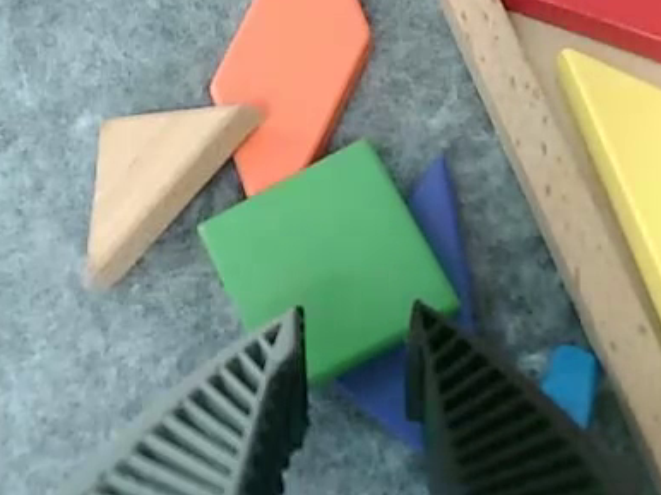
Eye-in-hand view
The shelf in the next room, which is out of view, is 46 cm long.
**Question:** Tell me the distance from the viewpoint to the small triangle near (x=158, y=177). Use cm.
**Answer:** 15.5cm

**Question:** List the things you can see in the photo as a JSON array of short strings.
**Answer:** ["green square block", "orange block", "plain wooden triangular block", "dark blue block", "light blue piece", "yellow block", "red piece", "wooden frame", "ribbed gripper fingers", "grey mottled surface"]

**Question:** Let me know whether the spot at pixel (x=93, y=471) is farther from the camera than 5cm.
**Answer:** Yes

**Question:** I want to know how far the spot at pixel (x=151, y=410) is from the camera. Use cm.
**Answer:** 10.3cm

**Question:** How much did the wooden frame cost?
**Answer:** Can't tell from the photo.

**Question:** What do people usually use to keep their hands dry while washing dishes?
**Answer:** Rubber gloves

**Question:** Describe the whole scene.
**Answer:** Several flat, colourful blocks lie on a mottled grey surface, with a green square one resting over a dark blue one. A wooden frame with yellow and red pieces inside it is on the right. Two dark ribbed gripper fingers reach in from the bottom.

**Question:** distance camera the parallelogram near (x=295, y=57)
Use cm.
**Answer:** 15.7cm

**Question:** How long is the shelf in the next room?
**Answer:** 46 cm

